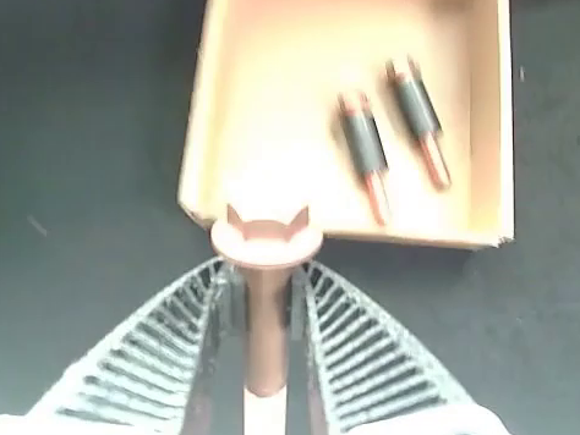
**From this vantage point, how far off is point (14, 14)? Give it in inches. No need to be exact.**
12 inches

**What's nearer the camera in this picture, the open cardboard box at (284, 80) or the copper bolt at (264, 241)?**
the copper bolt

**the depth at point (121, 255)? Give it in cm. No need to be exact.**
30 centimeters

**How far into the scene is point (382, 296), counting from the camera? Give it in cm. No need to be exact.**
30 centimeters

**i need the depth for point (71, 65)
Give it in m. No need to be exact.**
0.31 meters

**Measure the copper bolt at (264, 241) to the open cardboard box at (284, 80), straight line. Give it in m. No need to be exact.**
0.21 meters

